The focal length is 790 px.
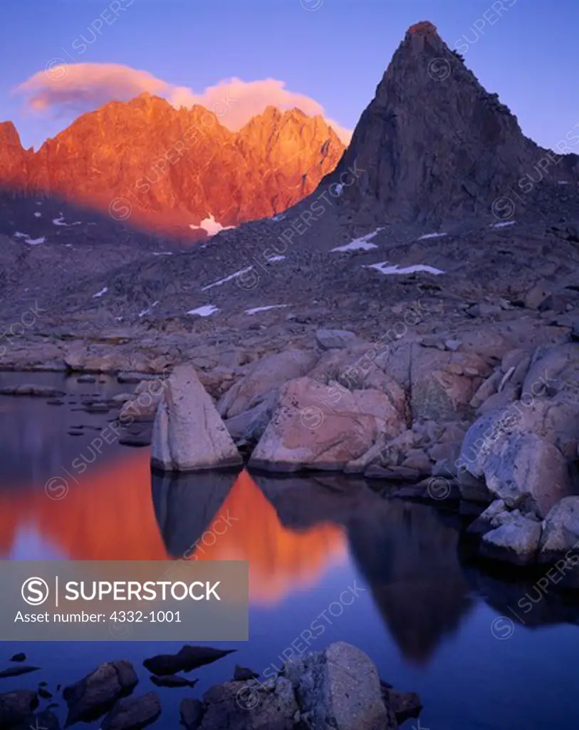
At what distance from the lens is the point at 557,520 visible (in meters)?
10.1

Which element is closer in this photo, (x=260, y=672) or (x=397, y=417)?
(x=260, y=672)

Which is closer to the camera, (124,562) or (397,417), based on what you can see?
(124,562)

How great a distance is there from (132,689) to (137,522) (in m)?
5.93

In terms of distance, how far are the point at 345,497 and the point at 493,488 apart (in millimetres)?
3259

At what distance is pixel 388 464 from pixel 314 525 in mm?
2898

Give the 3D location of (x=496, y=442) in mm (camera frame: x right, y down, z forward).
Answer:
(3163, 1179, 12125)

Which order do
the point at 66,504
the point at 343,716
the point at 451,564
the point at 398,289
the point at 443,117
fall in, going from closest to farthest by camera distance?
the point at 343,716, the point at 451,564, the point at 66,504, the point at 398,289, the point at 443,117

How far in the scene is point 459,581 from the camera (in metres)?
10.2

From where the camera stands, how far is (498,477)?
1151 centimetres

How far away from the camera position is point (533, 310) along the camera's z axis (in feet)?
105

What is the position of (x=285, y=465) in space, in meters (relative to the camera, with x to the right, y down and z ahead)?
(-0.08, 1.96, 15.45)

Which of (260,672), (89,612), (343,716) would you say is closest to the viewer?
(343,716)

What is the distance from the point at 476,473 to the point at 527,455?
45.7 inches

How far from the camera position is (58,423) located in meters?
21.9

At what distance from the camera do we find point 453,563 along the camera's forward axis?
429 inches

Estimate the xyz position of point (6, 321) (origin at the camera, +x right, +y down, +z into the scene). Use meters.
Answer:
(-20.04, -3.05, 56.19)

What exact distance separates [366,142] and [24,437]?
4763 centimetres

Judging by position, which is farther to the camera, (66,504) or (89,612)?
(66,504)

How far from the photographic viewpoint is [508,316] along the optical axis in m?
30.3

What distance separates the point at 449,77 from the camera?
60938mm

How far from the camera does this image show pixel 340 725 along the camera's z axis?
6.14m

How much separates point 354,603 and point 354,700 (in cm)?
322
